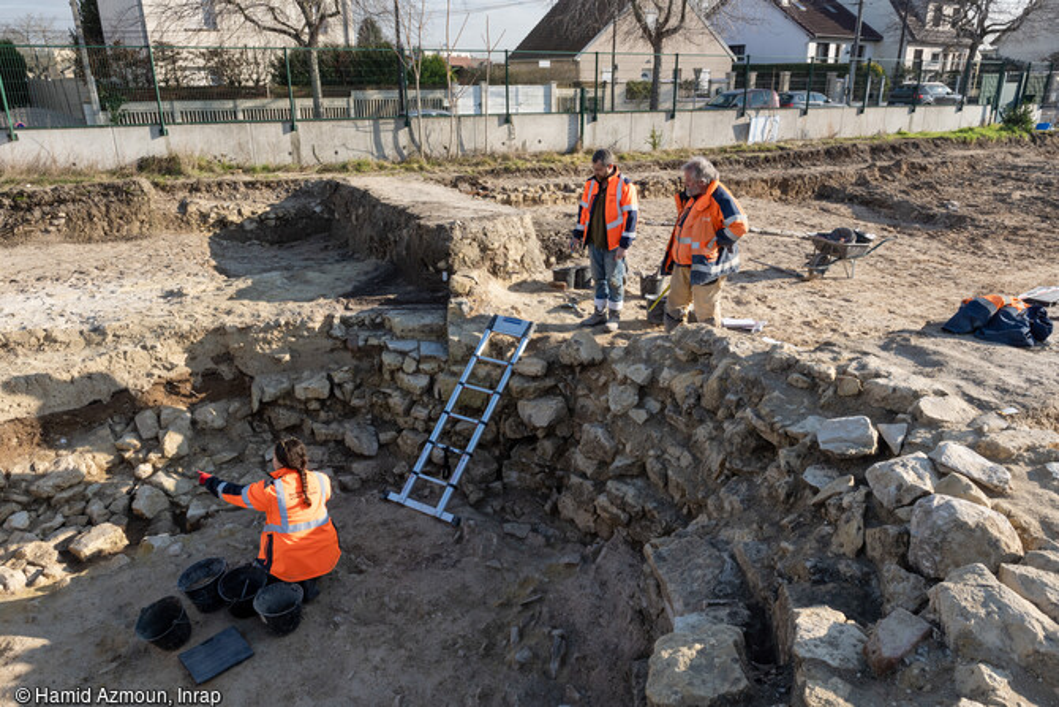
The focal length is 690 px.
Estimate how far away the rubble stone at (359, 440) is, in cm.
637.9
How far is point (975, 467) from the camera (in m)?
3.34
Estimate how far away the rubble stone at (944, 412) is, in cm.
392.4
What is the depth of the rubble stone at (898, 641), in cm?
255.9
